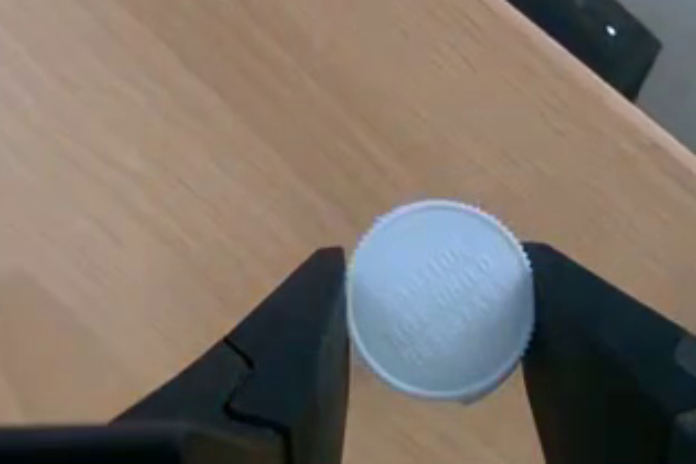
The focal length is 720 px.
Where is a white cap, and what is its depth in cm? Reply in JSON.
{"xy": [436, 270], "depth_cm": 9.8}
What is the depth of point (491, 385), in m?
0.093
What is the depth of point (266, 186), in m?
0.162
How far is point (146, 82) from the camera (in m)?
0.163
